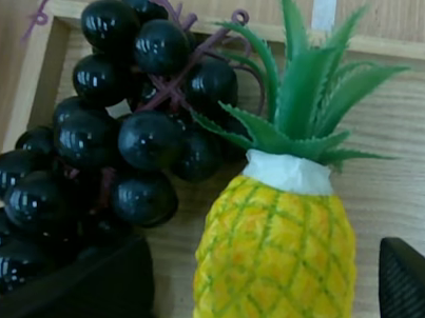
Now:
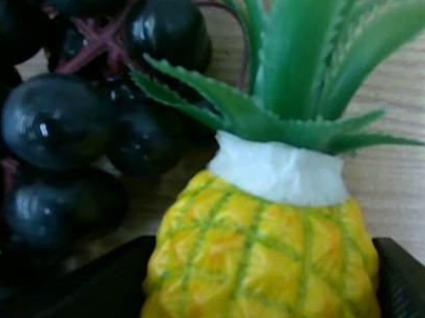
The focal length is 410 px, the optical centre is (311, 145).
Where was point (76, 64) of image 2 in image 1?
[151, 105]
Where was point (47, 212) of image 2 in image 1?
[137, 198]
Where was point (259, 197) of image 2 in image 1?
[276, 188]
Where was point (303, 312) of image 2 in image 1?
[304, 257]
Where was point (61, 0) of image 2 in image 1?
[150, 65]
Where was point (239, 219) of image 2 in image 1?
[264, 201]
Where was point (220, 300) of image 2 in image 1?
[253, 249]
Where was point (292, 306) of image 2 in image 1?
[297, 253]
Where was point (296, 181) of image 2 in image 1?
[299, 179]
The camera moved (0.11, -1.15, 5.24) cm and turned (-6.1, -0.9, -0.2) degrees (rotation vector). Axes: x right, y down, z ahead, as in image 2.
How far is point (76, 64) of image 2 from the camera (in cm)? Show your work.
Same point in image 1: (151, 105)
Lens distortion: small
With the camera's turn undone = (151, 105) rotated by (6.1, 0.9, 0.2) degrees = (156, 60)
Shift in x = 156 - 76 = 80 px
Pixels from centre = 156 - 311 = -155 px
Depth = (focal length * move right - pixels from centre * move ahead) / shift = (410 * 0.11 - (-155) * 5.24) / 80 = (45.1 - (-812.2)) / 80 = 857.3 / 80 = 10.7 cm
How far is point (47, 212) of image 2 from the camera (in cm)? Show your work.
Same point in image 1: (137, 198)
Lens distortion: small
With the camera's turn undone = (137, 198) rotated by (6.1, 0.9, 0.2) degrees = (146, 153)
Shift in x = 146 - 47 = 99 px
Pixels from centre = 146 - 311 = -165 px
Depth = (focal length * move right - pixels from centre * move ahead) / shift = (410 * 0.11 - (-165) * 5.24) / 99 = (45.1 - (-864.6)) / 99 = 909.7 / 99 = 9.2 cm
